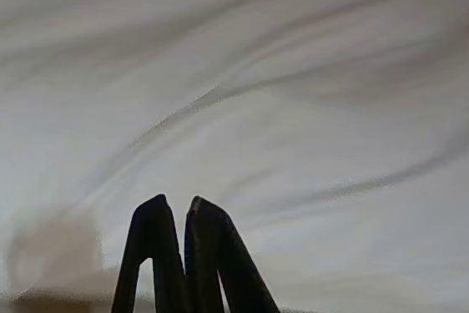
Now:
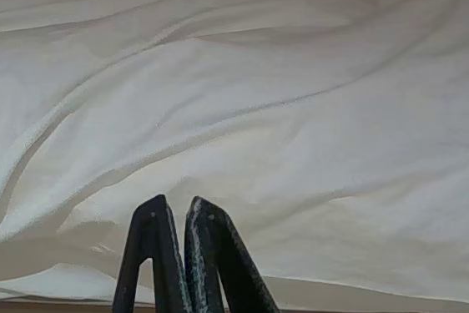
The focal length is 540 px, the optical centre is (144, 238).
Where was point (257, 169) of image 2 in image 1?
[320, 250]
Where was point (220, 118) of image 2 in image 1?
[290, 199]
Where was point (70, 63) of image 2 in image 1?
[126, 114]
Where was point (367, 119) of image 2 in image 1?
[442, 206]
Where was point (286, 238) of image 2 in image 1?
[333, 296]
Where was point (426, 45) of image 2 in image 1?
out of view
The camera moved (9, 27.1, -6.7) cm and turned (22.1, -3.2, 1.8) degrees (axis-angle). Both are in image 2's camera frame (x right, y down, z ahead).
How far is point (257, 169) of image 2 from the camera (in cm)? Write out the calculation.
Match in image 1: (320, 250)
Lens distortion: small
With the camera's turn undone = (320, 250) rotated by (-22.1, 3.2, -1.8) degrees = (375, 467)
Disparity in y = 467 - 169 = 298 px
Pixels from centre = 467 - 238 = 229 px
Depth = (focal length * move down - pixels from centre * move ahead) / disparity = (540 * 27.1 - 229 * (-6.7)) / 298 = (14634 - (-1534.3)) / 298 = 16168.3 / 298 = 54.3 cm
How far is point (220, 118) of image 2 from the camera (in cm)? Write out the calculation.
Match in image 1: (290, 199)
Lens distortion: small
With the camera's turn undone = (290, 199) rotated by (-22.1, 3.2, -1.8) degrees = (333, 409)
Disparity in y = 409 - 118 = 291 px
Pixels from centre = 409 - 238 = 171 px
Depth = (focal length * move down - pixels from centre * move ahead) / disparity = (540 * 27.1 - 171 * (-6.7)) / 291 = (14634 - (-1145.7)) / 291 = 15779.7 / 291 = 54.2 cm
